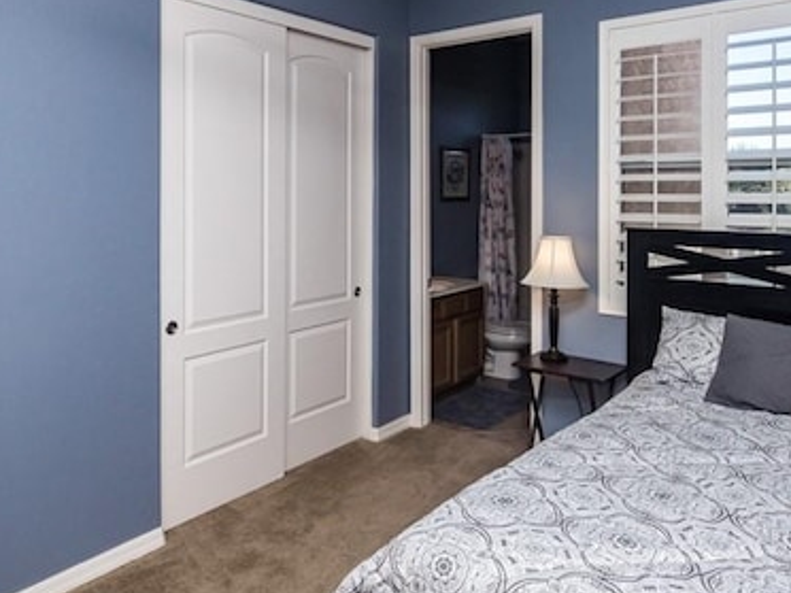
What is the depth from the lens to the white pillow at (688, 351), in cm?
256.4
